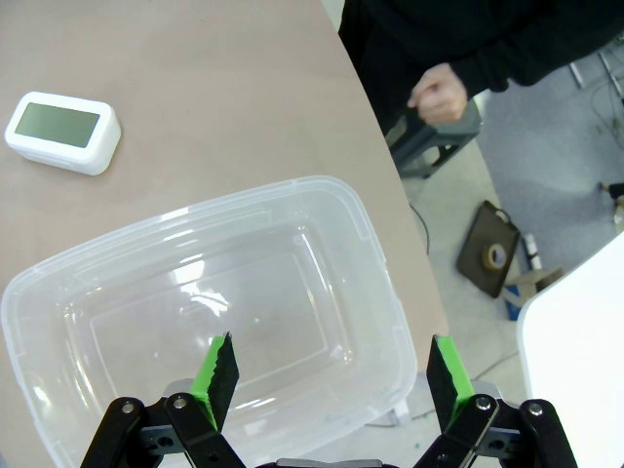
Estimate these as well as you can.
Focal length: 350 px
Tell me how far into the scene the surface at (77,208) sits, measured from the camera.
32.4cm
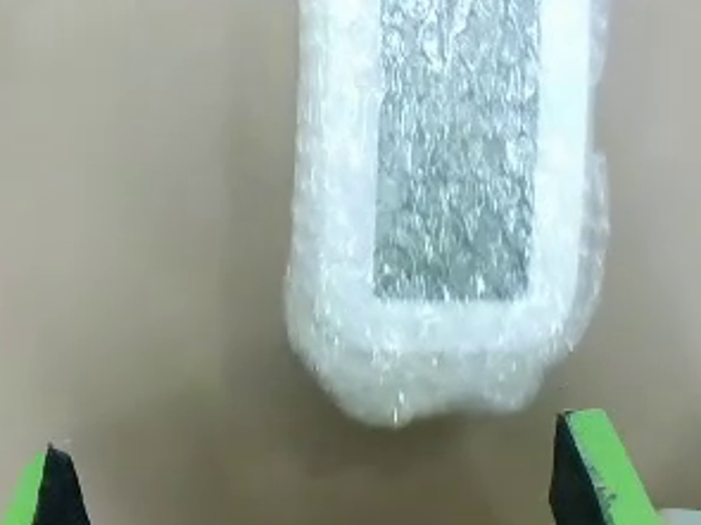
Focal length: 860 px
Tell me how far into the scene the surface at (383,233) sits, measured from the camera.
21.5cm
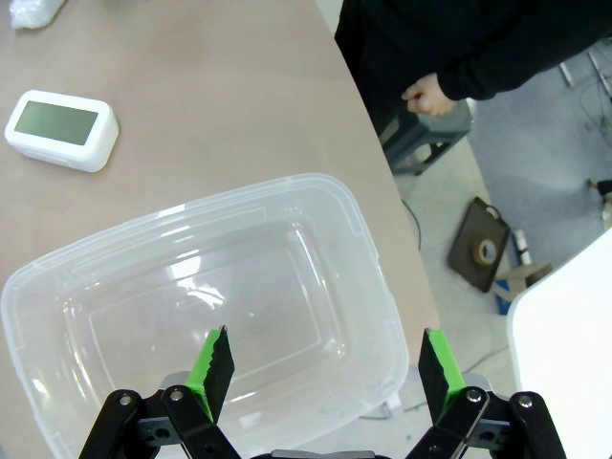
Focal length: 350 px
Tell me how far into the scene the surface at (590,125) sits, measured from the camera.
206.4cm
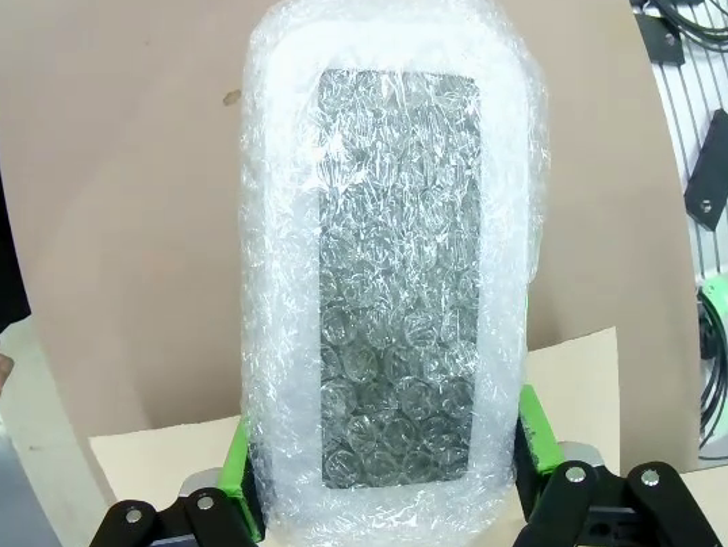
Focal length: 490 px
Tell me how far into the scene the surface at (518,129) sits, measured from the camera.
10.7cm
